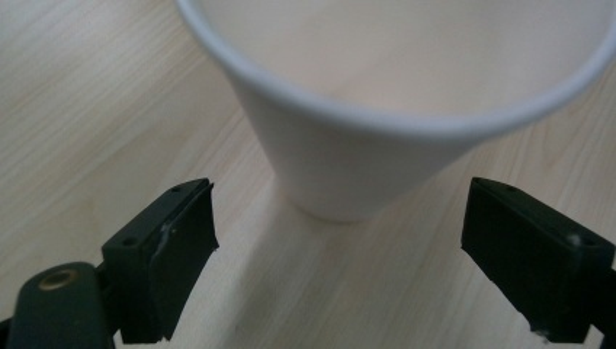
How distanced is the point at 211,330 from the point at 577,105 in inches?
9.11

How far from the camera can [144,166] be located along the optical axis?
6.29 inches

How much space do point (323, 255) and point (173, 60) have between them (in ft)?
0.46

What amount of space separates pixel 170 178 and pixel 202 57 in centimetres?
7.7

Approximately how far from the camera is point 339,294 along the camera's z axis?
141 mm

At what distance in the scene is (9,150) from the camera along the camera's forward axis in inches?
6.29

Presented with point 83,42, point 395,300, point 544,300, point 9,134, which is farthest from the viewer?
point 83,42

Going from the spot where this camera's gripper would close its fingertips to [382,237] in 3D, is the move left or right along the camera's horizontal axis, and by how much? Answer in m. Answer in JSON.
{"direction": "right", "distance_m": 0.026}

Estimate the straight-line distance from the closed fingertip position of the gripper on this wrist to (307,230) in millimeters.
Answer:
43

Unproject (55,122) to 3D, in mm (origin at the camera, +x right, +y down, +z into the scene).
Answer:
(-135, -28, 167)

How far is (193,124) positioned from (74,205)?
0.07m

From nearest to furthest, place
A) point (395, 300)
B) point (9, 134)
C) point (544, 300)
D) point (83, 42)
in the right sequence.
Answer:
1. point (544, 300)
2. point (395, 300)
3. point (9, 134)
4. point (83, 42)

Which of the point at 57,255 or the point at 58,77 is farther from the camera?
the point at 58,77

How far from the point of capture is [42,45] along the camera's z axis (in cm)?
18.4

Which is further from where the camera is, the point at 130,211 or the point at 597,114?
the point at 597,114

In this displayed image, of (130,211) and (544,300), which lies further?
(130,211)

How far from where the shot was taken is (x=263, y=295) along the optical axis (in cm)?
14.0

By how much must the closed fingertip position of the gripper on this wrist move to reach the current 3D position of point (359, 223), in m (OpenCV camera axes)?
(0.015, 0.016, 0.040)

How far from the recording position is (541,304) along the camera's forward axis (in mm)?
68

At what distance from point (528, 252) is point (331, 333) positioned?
0.09 meters

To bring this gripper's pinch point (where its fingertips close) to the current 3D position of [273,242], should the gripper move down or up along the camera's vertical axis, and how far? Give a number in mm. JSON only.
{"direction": "down", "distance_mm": 24}

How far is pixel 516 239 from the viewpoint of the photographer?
0.07m

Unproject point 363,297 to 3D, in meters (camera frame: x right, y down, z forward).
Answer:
(0.025, 0.055, 0.141)

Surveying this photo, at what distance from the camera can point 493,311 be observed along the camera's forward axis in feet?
0.46

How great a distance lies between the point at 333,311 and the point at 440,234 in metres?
0.06

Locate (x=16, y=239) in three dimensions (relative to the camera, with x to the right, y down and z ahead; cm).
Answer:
(-13.4, 3.0, 14.4)

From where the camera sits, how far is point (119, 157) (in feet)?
0.53
